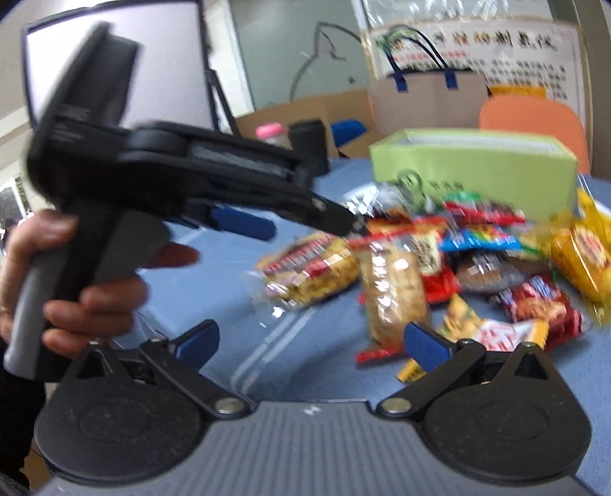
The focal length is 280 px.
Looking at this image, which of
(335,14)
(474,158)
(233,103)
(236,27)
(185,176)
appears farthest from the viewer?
(233,103)

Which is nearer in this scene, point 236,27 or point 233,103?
point 236,27

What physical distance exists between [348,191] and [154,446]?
19.30 inches

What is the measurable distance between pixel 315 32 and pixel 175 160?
149.6 cm

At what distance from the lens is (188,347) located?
0.091m

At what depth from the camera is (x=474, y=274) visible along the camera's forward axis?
0.198 meters

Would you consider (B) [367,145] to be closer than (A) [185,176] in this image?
No

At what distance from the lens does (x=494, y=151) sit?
272mm

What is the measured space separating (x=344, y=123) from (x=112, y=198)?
991mm

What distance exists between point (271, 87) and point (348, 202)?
4.946 ft

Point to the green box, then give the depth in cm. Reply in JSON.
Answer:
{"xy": [474, 168], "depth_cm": 29.8}

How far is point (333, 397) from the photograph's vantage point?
169 mm

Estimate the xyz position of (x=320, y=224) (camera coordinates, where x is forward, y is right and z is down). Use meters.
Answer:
(0.156, 0.003, -0.017)

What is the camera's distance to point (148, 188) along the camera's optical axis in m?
0.111

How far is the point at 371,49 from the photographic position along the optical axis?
100.1 centimetres

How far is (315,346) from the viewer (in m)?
0.212

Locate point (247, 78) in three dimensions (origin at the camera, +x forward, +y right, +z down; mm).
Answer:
(1520, -433, -1116)

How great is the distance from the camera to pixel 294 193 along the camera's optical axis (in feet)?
0.373
